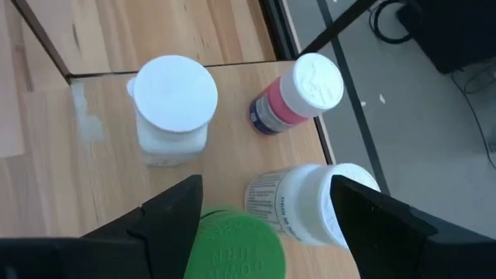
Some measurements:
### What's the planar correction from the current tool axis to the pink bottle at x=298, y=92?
0.022 m to the right and 0.029 m up

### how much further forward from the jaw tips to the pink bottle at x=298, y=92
0.060 m

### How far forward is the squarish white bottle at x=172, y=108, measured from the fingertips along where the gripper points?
0.018 m

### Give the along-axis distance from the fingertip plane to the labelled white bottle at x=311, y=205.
0.014 m

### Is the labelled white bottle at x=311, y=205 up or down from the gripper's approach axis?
down

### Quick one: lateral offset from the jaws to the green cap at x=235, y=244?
0.015 m to the left

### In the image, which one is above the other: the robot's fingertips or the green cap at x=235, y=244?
the robot's fingertips

